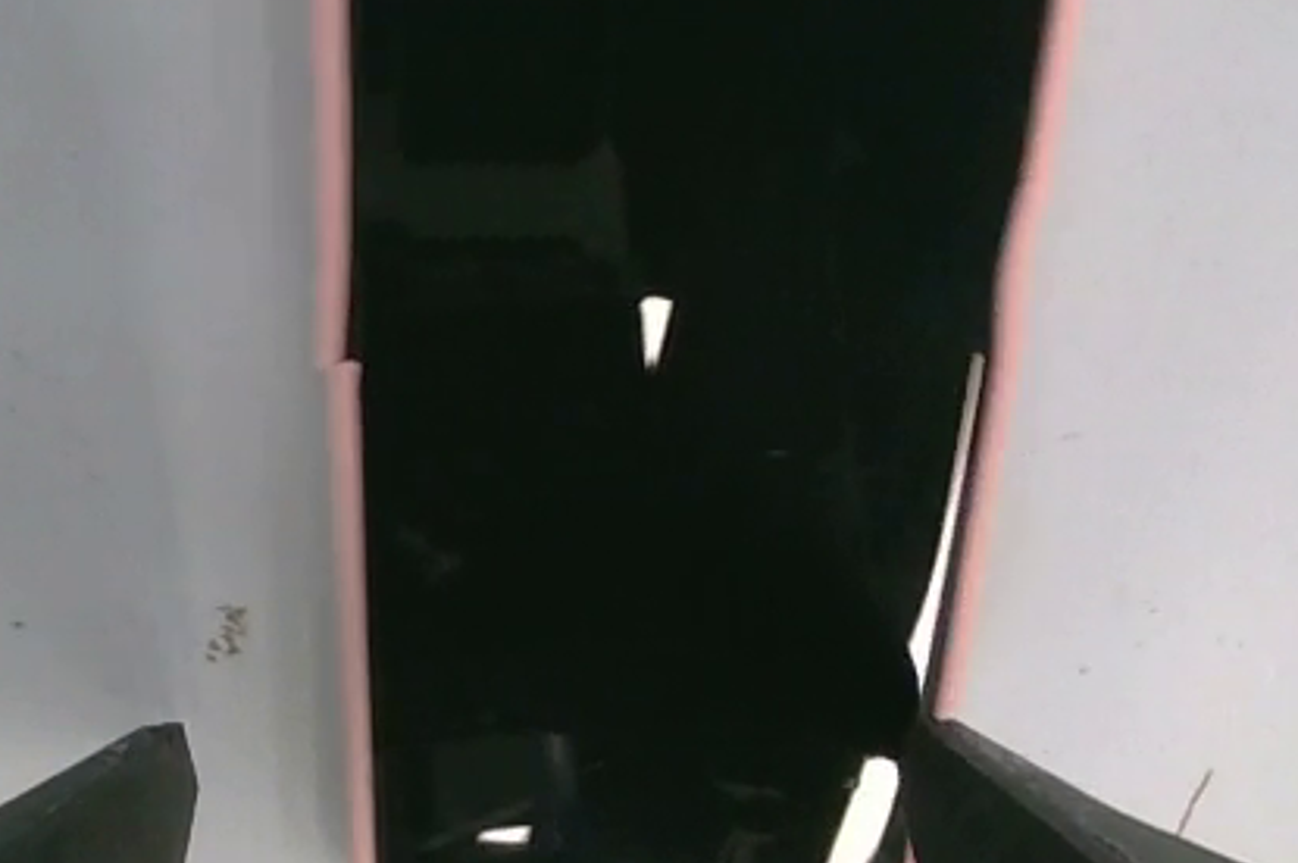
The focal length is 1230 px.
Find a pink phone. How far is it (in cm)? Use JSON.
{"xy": [667, 176], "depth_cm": 12.6}
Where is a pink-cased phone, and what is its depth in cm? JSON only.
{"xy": [961, 567], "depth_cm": 15.4}
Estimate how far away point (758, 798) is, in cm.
15.6
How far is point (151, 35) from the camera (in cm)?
12.2
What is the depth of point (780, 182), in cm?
12.7
